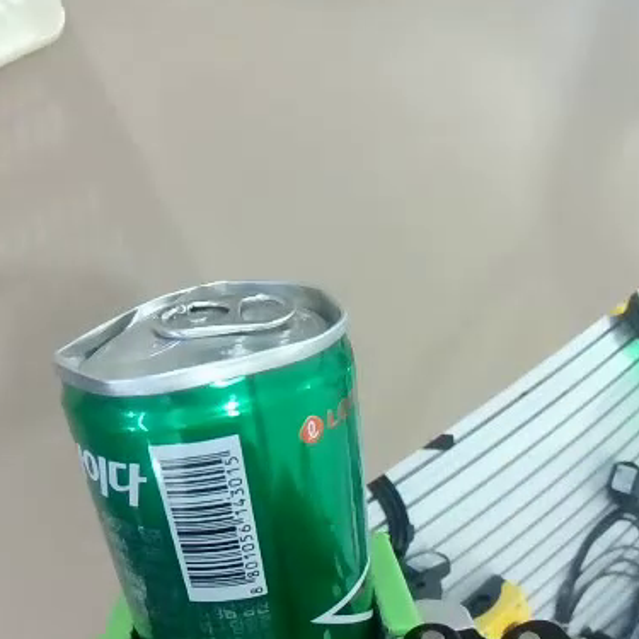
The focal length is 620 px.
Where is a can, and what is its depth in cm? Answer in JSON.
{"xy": [225, 578], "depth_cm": 10.2}
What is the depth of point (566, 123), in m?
0.473
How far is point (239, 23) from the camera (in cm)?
35.4
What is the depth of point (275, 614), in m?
0.105
